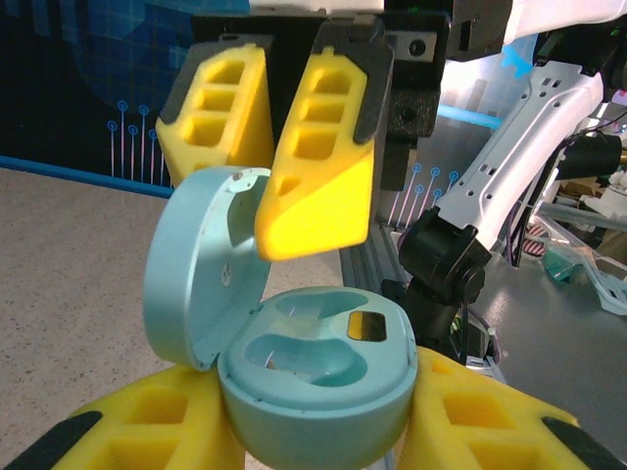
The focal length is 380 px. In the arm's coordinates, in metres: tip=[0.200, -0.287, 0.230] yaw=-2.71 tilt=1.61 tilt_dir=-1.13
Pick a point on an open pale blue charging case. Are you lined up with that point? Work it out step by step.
Open pale blue charging case: at (315, 391)
Where the gripper would land, going straight down: below the picture
Error right in the picture ≈ -0.004 m
Error up in the picture ≈ -0.025 m (as if seen from straight overhead; perspective puts the point's pixel above the landing spot)
Picture right, in the arm's axes = (cos(yaw), sin(yaw)) = (cos(-2.71), sin(-2.71)) = (-0.908, -0.418)
Picture up, in the arm's axes = (-sin(yaw), cos(yaw)) = (0.418, -0.908)
Move = error right * picture right + error up * picture up = -0.004 * (-0.908, -0.418) + (-0.025) * (0.418, -0.908) = (-0.007, 0.024) m
Goal = tip + move = (0.200, -0.287) + (-0.007, 0.024) = (0.193, -0.263) m
Length of the move = sqrt((-0.007)^2 + 0.024^2) = 0.025 m
Lined up (within 0.02 m)? 0.025 >= 0.02, so no
